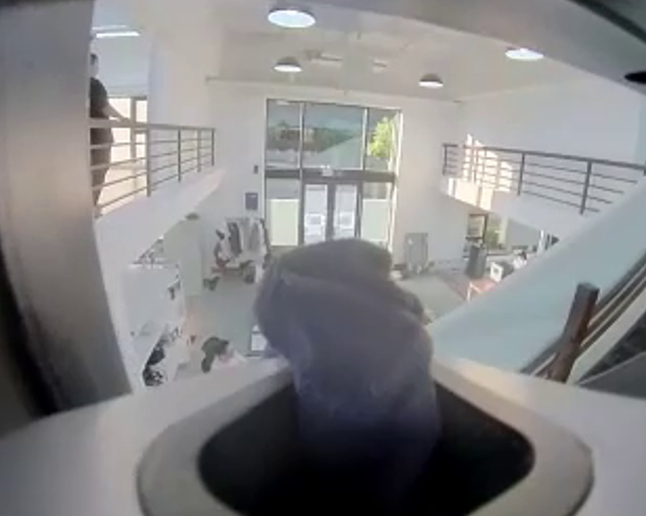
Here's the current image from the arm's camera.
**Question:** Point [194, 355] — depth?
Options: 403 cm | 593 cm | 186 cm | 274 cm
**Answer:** 403 cm

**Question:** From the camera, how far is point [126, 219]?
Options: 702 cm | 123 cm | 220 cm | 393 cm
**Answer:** 220 cm

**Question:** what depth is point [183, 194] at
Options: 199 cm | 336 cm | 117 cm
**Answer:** 336 cm

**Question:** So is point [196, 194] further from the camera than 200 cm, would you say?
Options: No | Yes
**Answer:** Yes

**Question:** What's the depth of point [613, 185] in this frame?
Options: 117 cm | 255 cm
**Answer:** 255 cm

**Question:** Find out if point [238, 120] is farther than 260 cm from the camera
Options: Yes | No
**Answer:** Yes

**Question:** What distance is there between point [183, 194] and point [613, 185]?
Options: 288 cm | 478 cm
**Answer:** 478 cm

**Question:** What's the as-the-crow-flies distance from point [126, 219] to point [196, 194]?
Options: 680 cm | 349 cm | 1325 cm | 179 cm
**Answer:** 179 cm

